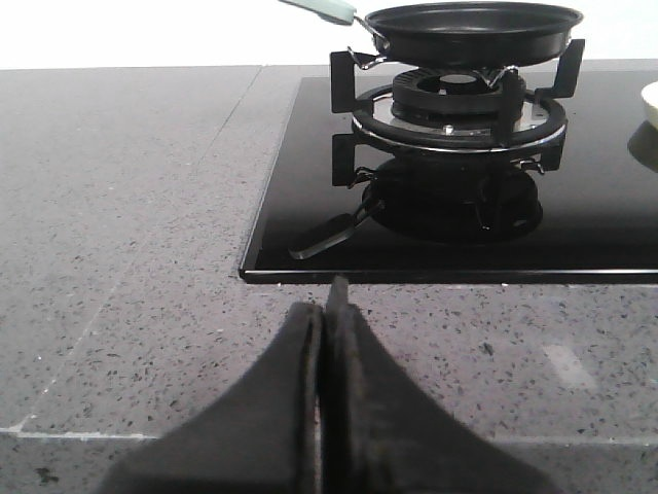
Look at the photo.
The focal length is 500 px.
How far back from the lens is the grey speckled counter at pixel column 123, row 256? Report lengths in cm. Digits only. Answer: 26.9
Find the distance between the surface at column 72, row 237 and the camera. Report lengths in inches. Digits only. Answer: 11.3
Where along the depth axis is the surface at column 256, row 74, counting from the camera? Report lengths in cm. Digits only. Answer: 64.1
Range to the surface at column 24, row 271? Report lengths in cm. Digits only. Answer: 25.9
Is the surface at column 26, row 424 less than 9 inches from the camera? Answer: yes
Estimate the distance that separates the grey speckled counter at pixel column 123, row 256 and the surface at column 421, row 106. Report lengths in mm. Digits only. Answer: 250
